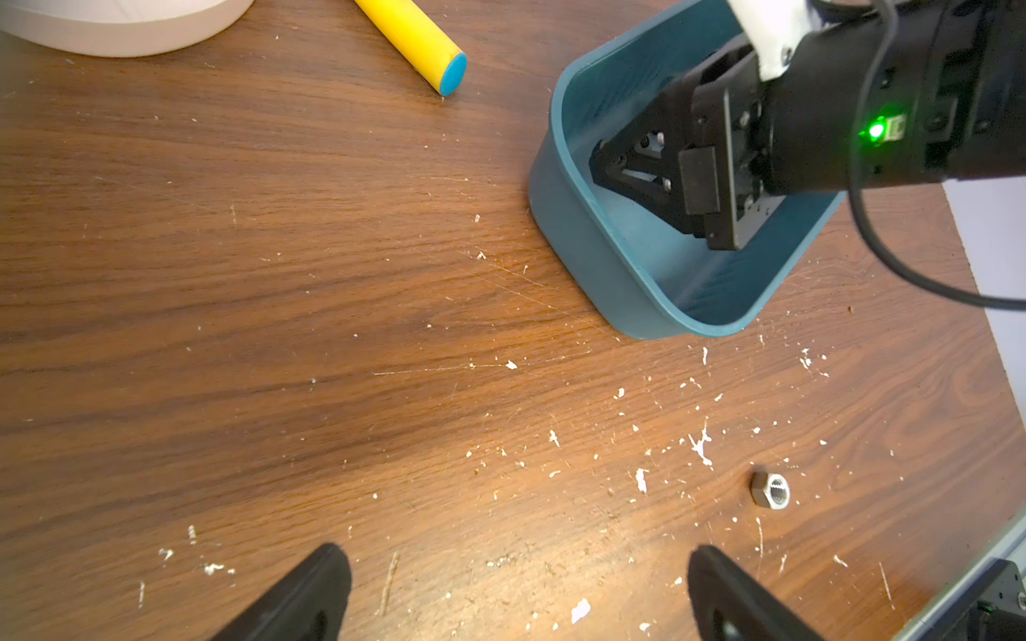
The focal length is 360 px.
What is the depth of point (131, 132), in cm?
17.4
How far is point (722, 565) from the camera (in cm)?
8.2
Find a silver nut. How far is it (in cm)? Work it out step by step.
Location: (771, 490)
Opposite edges: (751, 487), (790, 494)
Size in pixels = sqrt((790 - 751)^2 + (494 - 487)^2) = 40 px
Physical size ≈ 3.0 cm
Depth = focal length * physical size / size in pixels = 360 * 3.0 / 40 = 27.0 cm
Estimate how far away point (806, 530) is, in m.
0.286
